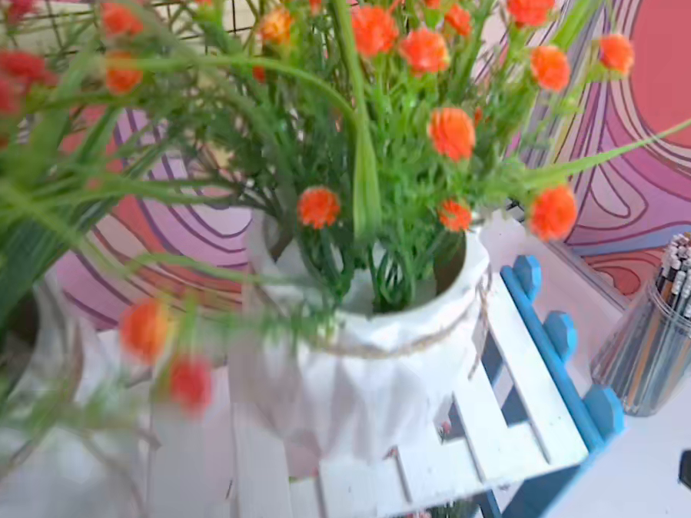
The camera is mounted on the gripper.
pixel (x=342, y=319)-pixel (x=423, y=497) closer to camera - Pixel (x=342, y=319).
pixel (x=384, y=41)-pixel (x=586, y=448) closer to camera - Pixel (x=384, y=41).
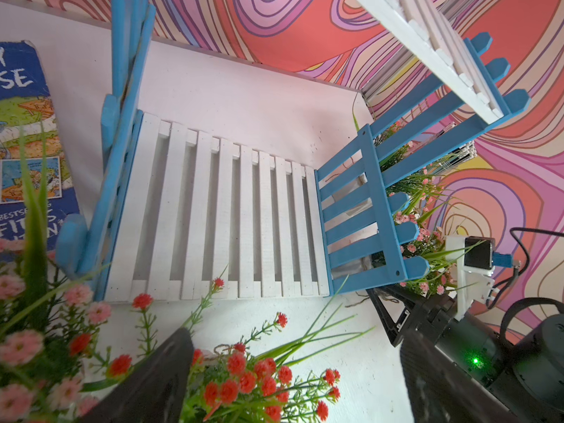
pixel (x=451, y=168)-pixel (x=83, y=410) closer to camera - Pixel (x=83, y=410).
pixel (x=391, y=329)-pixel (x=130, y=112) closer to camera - Pixel (x=130, y=112).
